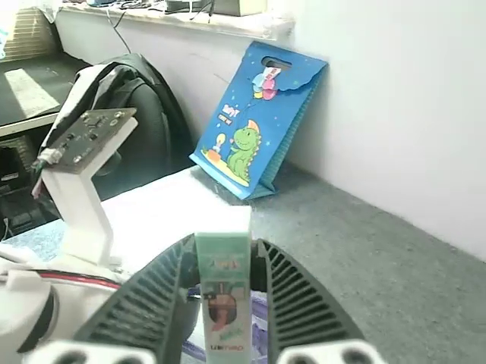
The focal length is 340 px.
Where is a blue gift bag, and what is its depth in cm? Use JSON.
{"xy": [254, 121], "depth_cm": 60.9}
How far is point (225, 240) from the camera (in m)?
0.117
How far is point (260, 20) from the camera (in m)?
0.610
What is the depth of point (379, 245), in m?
0.494
